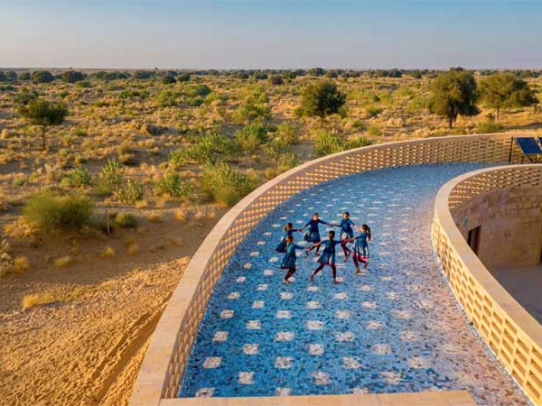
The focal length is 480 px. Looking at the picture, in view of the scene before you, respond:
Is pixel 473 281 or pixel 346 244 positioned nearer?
pixel 473 281

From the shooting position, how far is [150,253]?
51.5 ft

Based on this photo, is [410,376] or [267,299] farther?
[267,299]

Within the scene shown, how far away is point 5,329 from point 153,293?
349 cm

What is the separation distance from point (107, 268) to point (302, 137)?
2064cm

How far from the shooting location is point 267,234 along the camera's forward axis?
35.8ft

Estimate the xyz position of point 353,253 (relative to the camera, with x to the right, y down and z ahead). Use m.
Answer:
(1.58, 0.96, 9.25)

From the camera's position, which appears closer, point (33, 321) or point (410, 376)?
point (410, 376)

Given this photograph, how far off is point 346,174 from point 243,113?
908 inches

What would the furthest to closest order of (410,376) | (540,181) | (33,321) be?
1. (540,181)
2. (33,321)
3. (410,376)

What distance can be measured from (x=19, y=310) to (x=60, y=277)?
1.99 meters

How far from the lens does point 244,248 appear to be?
1006 cm

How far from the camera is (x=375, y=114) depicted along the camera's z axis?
43022 millimetres

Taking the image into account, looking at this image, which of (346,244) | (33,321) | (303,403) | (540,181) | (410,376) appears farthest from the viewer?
(540,181)

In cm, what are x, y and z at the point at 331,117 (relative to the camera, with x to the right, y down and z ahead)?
(519, -727, 4119)

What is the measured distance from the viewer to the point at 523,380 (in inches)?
211

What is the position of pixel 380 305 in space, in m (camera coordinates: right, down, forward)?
(1.73, 1.61, 7.62)

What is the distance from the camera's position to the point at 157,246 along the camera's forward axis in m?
16.0

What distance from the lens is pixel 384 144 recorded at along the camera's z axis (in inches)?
692

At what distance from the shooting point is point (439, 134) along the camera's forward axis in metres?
30.7

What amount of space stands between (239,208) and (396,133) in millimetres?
24915

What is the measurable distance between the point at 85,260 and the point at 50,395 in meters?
6.71

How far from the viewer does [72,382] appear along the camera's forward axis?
9135 mm
